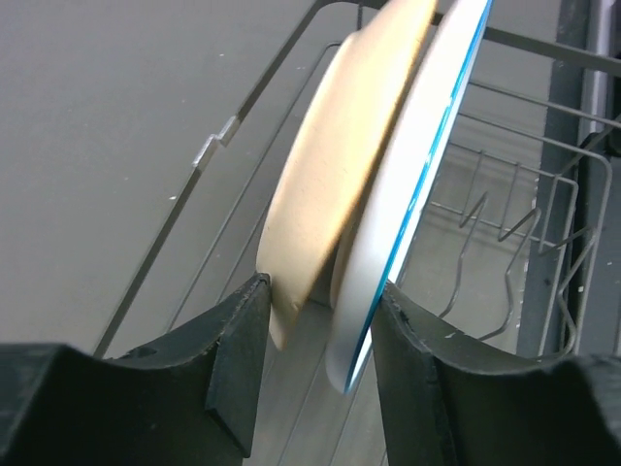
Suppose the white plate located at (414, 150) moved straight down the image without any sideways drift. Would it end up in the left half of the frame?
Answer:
No
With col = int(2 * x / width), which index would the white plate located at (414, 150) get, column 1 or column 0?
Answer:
Column 1
